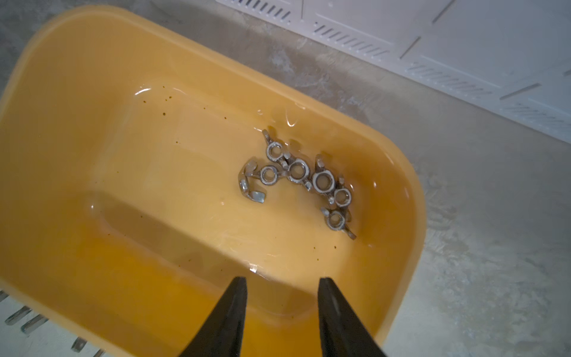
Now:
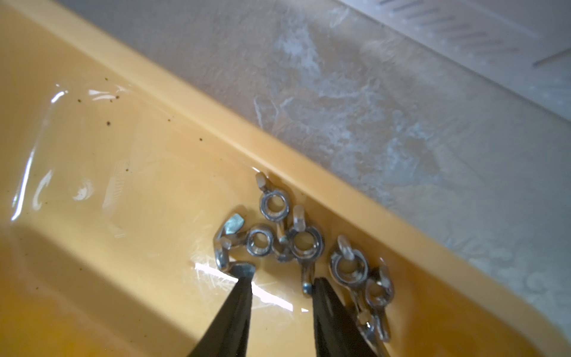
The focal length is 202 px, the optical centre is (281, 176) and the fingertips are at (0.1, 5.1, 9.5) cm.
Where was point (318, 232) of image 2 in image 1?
[304, 163]
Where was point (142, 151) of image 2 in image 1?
[187, 129]
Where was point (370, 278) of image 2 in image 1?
[336, 189]
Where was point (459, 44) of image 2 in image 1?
[364, 51]
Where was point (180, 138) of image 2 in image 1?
[211, 119]
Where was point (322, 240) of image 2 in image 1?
[307, 168]
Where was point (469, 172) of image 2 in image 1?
[385, 121]
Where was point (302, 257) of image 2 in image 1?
[295, 180]
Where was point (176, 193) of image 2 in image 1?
[210, 153]
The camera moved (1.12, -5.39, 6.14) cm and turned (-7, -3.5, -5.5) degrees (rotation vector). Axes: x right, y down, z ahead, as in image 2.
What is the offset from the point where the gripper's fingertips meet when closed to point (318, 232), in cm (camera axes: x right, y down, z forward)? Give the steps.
Match in image 1: (304, 163)
Lens distortion: small
Corrected for the turn = (304, 163) rotated by (7, 3.5, 5.5) degrees = (319, 141)
Disparity in y = 141 − 232 = -91 px
Pixels from centre = 141 − 176 = -35 px
Depth = (focal length × move down − pixels from centre × move ahead) ÷ disparity = (202 × (-5.39) − (-35) × 6.14) ÷ (-91) = (-1088.78 − (-214.9)) ÷ (-91) = -873.88 ÷ (-91) = 9.6 cm
Right of the camera ≈ 1.7 cm
Down from the camera ≈ 2.5 cm
From the fingertips = (right, down, depth) − fingertips = (1.7, 2.5, 9.6) − (0.1, 5.1, 9.5) = (1.6, -2.6, 0.1) cm
Would closing now pinch that exact spot? no
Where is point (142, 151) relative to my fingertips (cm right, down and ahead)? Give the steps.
Match in image 1: (187, 129)
Lens distortion: small
Corrected for the turn = (187, 129) rotated by (7, 3.5, 5.5) degrees = (204, 95)
Disparity in x = 204 − 142 = 62 px
Pixels from centre = 204 − 281 = -77 px
Depth = (focal length × move right − pixels from centre × move ahead) ÷ disparity = (202 × 1.12 − (-77) × 6.14) ÷ 62 = (226.24 − (-472.78)) ÷ 62 = 699.02 ÷ 62 = 11.3 cm
Right of the camera = (x − centre x) × depth ÷ focal length = (142 − 281) × 11.3 ÷ 202 = -7.8 cm
Down from the camera = (y − centre y) × depth ÷ focal length = (151 − 176) × 11.3 ÷ 202 = -1.4 cm
From the fingertips = (right, down, depth) − fingertips = (-7.8, -1.4, 11.3) − (0.1, 5.1, 9.5) = (-7.9, -6.5, 1.8) cm
Would closing now pinch that exact spot? no
